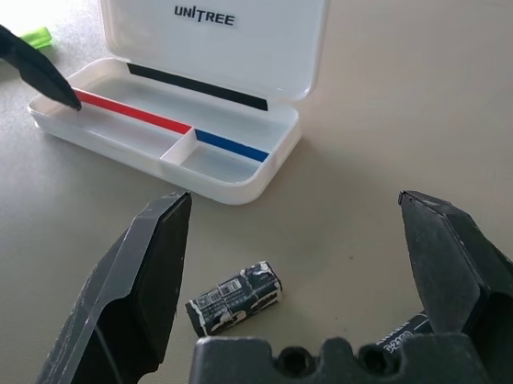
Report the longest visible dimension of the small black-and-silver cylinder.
~4.3 cm
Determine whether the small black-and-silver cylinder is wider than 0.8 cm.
Yes
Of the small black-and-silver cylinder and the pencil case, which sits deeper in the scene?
The pencil case
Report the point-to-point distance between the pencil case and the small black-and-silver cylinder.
~18.0 cm
